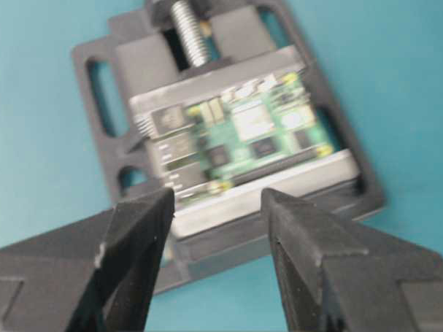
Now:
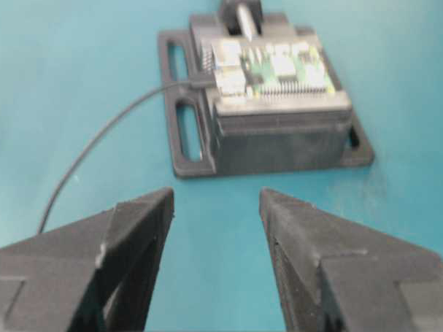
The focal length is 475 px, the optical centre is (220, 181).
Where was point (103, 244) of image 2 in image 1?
on the gripper
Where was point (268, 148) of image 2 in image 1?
[254, 251]
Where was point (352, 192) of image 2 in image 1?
hidden
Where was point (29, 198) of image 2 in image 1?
out of view
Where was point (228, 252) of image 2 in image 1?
out of view
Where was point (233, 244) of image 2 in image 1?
out of view
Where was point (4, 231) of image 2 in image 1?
out of view
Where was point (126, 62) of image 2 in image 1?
[40, 108]
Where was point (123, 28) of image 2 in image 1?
[24, 45]
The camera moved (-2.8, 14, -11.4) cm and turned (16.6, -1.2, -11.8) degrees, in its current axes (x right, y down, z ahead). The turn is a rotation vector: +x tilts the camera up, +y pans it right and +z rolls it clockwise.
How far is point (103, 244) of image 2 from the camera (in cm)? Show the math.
Match in image 1: it moves with the camera, so can't triangulate
Depth by eye ≈ 8.8 cm
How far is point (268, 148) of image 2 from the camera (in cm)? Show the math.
Match in image 1: (254, 251)
Lens distortion: small
Without the rotation = (254, 251) rotated by (-16.6, 1.2, 11.8) degrees = (236, 409)
Shift in y = 409 - 148 = 261 px
Pixels from centre = 409 - 181 = 228 px
Depth = (focal length × move down - pixels from centre × move ahead) / shift = (475 × 14 - 228 × (-11.4)) / 261 = (6650 - (-2599.2)) / 261 = 9249.2 / 261 = 35.4 cm
